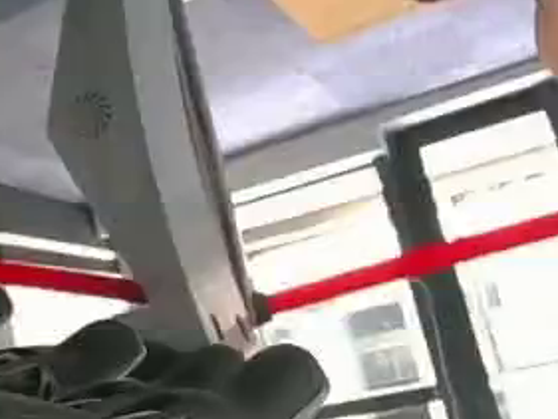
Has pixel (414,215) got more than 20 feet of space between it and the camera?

No.

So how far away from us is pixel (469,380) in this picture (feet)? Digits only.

11.5

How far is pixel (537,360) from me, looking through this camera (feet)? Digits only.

11.5

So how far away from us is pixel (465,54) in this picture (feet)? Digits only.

10.9

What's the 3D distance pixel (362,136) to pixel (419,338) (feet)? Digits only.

2.8

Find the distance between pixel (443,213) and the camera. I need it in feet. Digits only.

12.3

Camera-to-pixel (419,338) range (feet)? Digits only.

11.9

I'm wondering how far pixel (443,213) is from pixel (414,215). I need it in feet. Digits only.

0.4

